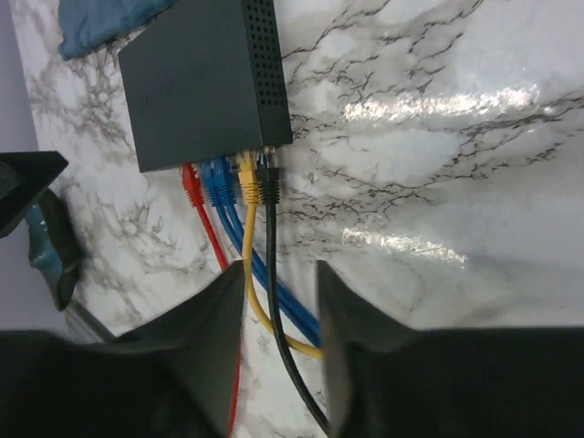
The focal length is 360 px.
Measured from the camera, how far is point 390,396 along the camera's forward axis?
48mm

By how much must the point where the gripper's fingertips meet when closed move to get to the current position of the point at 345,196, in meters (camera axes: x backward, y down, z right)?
(-0.048, -0.033, 0.034)

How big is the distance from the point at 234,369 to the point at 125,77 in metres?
0.26

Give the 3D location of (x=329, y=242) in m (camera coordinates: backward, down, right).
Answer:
(-0.211, 0.012, 0.021)

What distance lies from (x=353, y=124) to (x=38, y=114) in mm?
597

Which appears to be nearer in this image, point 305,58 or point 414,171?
point 414,171

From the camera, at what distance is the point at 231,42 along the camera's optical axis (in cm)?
19.7

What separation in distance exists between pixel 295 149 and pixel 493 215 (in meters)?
0.11

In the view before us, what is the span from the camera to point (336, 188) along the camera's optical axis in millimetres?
200

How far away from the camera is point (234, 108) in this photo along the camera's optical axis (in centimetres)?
20.6

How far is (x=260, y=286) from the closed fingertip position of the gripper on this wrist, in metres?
0.12

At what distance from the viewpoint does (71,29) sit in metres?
0.37

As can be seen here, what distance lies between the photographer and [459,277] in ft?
0.54

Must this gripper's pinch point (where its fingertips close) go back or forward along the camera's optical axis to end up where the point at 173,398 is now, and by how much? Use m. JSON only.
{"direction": "back", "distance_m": 0.087}

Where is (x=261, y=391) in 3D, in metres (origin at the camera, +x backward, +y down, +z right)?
(-0.294, 0.141, -0.027)

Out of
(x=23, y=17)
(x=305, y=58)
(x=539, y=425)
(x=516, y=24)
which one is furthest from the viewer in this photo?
(x=23, y=17)

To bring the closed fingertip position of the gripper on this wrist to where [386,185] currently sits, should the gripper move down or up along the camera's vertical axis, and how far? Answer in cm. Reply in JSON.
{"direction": "up", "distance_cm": 3.7}

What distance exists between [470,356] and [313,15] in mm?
196

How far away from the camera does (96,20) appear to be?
325 millimetres

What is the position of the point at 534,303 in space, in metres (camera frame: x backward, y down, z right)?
(-0.144, 0.034, 0.098)

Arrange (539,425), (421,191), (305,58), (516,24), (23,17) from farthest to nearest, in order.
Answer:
(23,17), (305,58), (421,191), (516,24), (539,425)

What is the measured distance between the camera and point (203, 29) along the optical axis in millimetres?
210

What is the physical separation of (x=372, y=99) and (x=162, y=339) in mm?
147

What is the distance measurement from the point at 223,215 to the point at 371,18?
156 millimetres

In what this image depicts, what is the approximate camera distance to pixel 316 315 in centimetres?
23.2

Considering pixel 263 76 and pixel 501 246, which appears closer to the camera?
pixel 501 246

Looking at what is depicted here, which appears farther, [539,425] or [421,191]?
[421,191]
